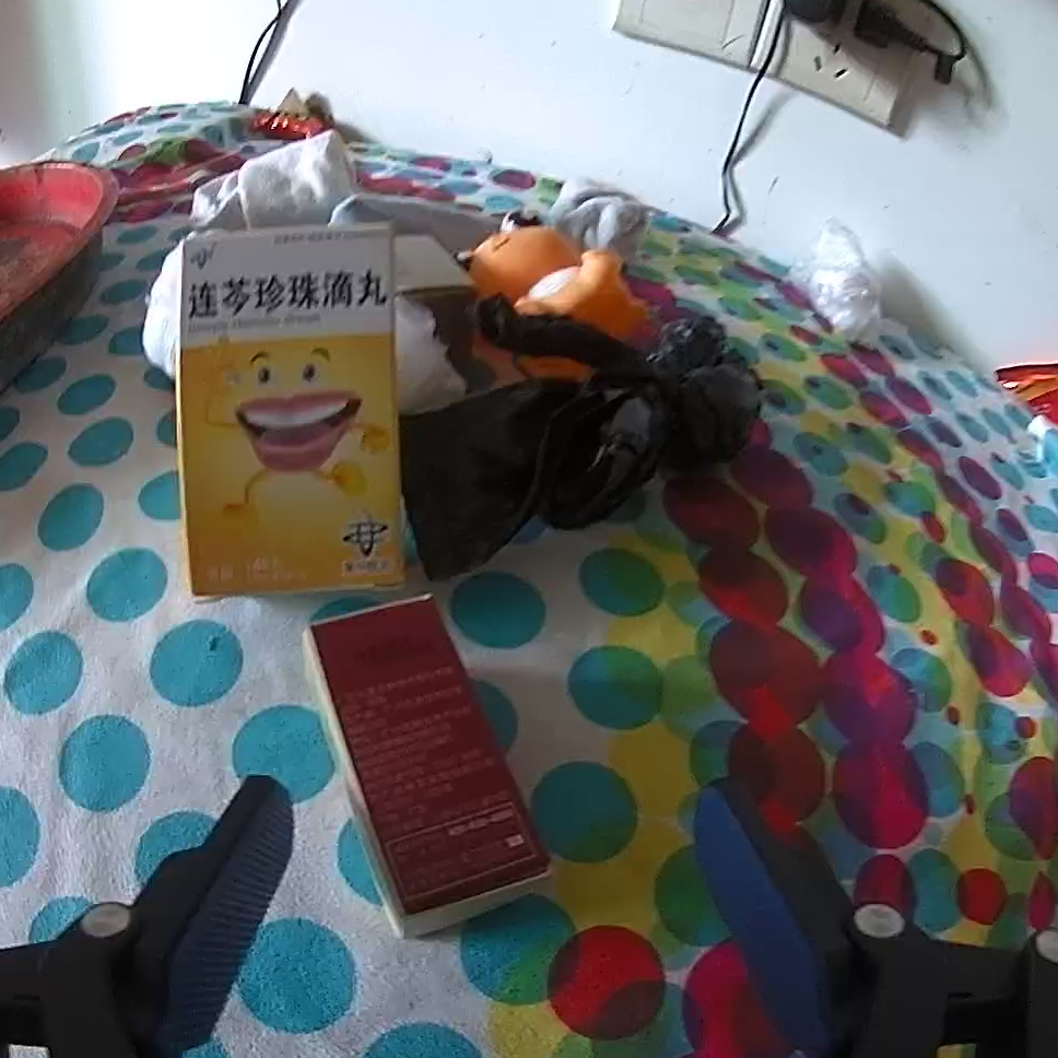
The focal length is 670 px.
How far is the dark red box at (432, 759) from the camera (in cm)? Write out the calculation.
Actual span ≈ 2.8 cm
Edges: (347, 787), (496, 739)
Span in pixels = √((496 − 347)² + (787 − 739)²) = 157 px
Depth = focal length × actual span / span in pixels = 670 × 2.8 / 157 = 11.9 cm
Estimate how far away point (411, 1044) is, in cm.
11.1
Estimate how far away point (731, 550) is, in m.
0.201
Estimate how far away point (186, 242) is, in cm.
12.7
